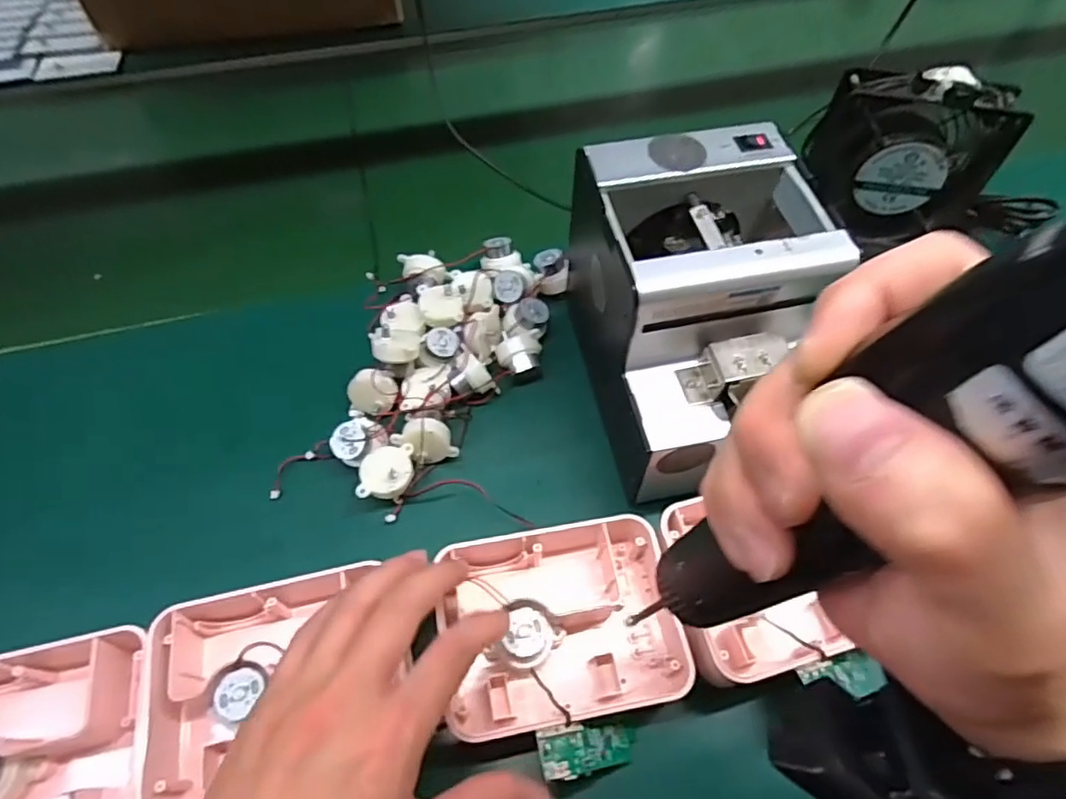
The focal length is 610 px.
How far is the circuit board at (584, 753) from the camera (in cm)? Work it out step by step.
Endpoints: (539, 759), (632, 741)
Real size ≈ 4.8 cm
Size in the image = √((632 - 539)² + (759 - 741)²) = 95 px
Depth = focal length · real size / size in the image = 610 · 4.8 / 95 = 30.8 cm
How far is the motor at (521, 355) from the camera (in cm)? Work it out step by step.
Endpoints: (518, 327), (518, 383)
Real size ≈ 4.1 cm
Size in the image = 383 - 327 = 56 px
Depth = focal length · real size / size in the image = 610 · 4.1 / 56 = 44.7 cm
